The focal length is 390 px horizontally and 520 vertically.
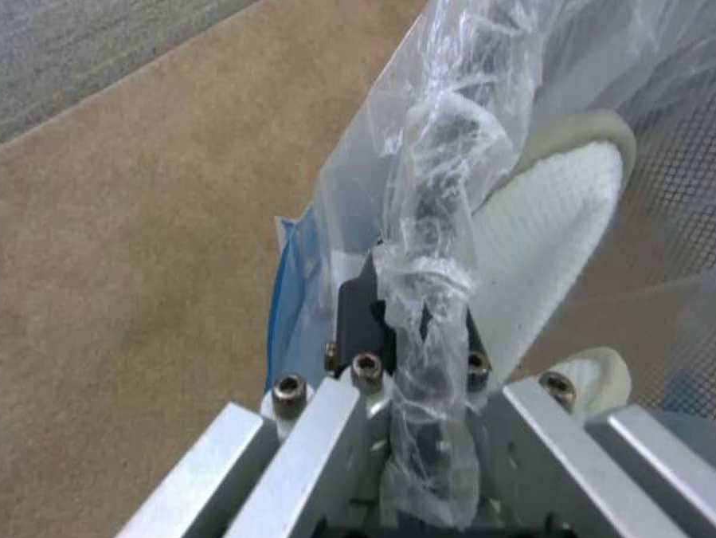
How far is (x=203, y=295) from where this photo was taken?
0.476 metres

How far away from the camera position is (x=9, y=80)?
21.05 inches

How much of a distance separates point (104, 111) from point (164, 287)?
0.799 ft

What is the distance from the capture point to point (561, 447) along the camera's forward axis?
0.238 ft

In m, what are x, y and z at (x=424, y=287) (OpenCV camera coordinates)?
(0.017, 0.004, 0.100)

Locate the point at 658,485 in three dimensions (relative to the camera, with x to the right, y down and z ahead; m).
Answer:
(0.055, 0.030, 0.069)

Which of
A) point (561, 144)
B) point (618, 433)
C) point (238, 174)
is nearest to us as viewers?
point (618, 433)

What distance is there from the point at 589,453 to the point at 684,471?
16 millimetres

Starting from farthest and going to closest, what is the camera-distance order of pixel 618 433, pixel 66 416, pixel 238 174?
pixel 238 174 → pixel 66 416 → pixel 618 433

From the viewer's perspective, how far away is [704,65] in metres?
0.161

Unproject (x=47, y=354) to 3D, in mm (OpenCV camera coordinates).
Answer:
(-325, 67, 399)

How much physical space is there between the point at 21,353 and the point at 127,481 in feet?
0.502

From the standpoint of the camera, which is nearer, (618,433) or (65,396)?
(618,433)

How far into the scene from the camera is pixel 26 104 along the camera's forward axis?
525 mm

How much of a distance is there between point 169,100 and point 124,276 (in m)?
0.244

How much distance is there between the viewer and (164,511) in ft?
0.209

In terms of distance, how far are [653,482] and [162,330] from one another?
46.7cm

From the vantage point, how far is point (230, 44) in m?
0.694

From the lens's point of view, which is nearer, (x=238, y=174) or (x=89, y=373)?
(x=89, y=373)

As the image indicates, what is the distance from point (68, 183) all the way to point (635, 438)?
0.602m

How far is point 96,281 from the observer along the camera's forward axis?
446 mm

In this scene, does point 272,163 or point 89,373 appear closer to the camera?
point 89,373

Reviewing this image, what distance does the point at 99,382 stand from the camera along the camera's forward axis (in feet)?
1.317
